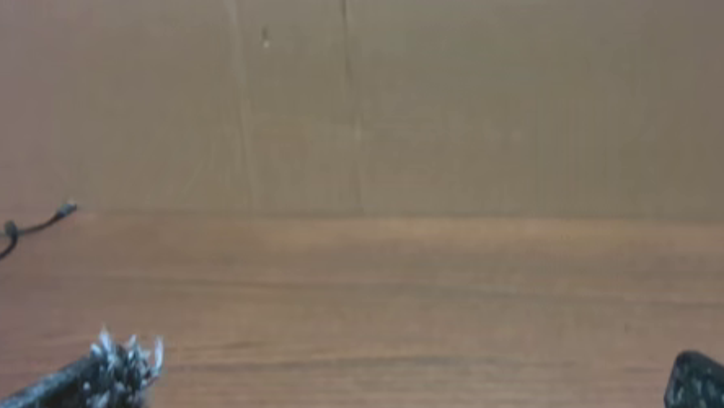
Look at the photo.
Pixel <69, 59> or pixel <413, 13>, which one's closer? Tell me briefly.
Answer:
Pixel <413, 13> is closer.
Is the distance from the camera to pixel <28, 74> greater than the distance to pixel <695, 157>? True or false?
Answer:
True.
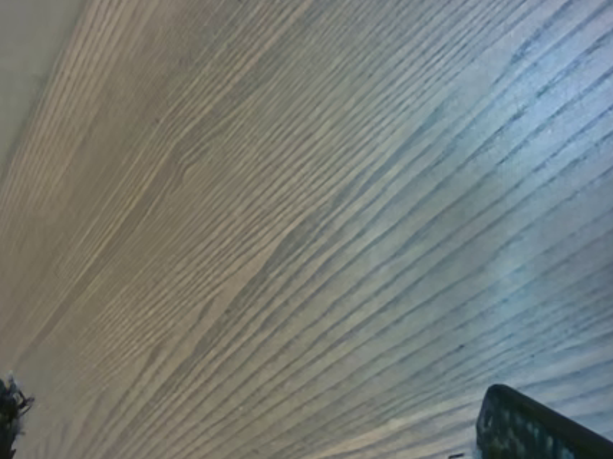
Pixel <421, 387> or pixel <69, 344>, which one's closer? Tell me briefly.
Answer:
Pixel <421, 387> is closer.
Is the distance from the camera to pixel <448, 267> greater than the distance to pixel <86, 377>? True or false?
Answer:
False.
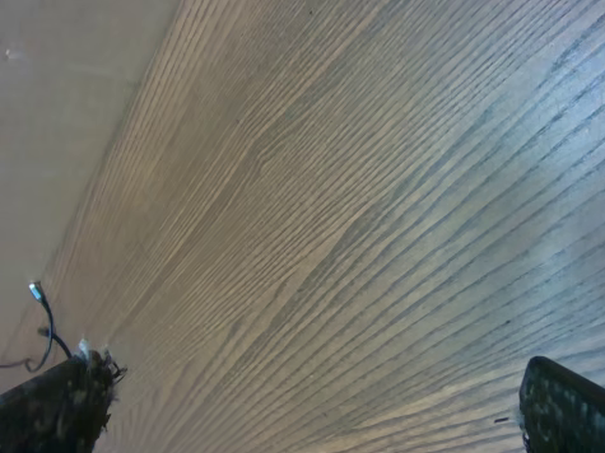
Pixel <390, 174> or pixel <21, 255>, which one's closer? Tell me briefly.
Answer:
Pixel <390, 174> is closer.
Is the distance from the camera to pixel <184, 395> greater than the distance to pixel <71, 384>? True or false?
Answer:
True.
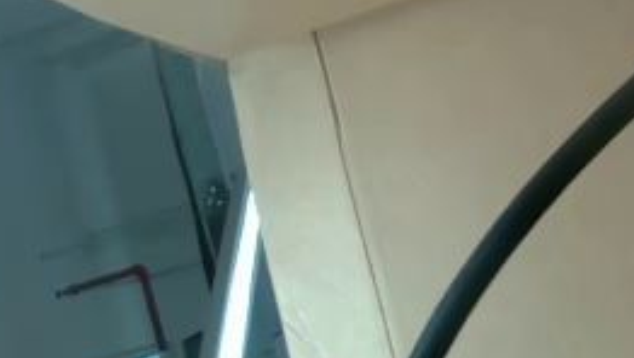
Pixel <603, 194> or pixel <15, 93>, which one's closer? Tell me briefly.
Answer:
Pixel <603, 194> is closer.
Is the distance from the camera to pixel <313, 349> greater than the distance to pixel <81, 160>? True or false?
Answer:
False.
